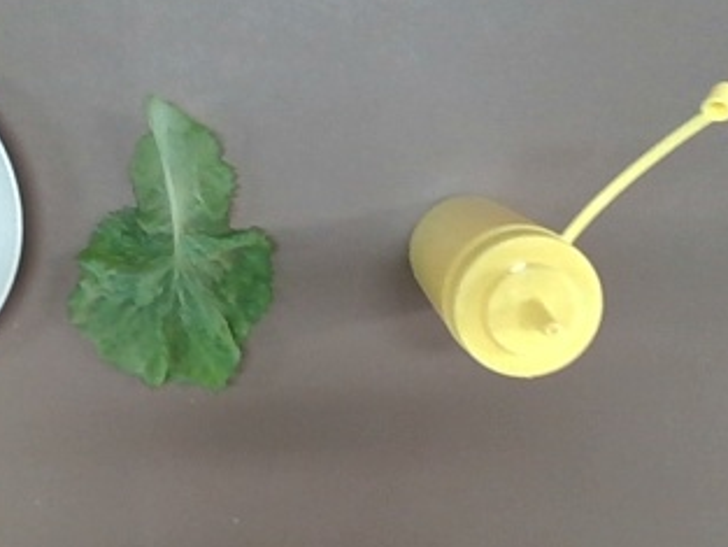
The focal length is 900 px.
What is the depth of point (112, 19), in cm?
51.5
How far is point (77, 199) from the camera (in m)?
0.54
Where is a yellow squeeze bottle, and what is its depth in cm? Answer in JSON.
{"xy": [508, 282], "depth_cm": 36.7}
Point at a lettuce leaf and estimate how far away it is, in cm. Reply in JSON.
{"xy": [175, 257], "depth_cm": 53.0}
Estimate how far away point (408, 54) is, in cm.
50.7
